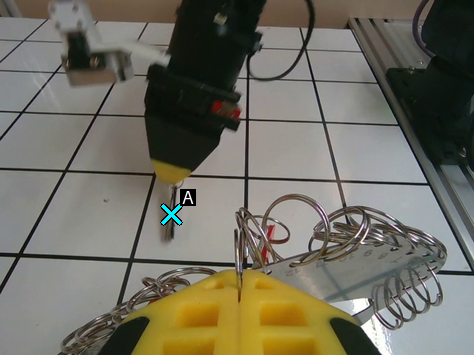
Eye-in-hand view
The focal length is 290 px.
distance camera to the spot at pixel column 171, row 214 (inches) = 11
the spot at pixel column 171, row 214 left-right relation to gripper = left
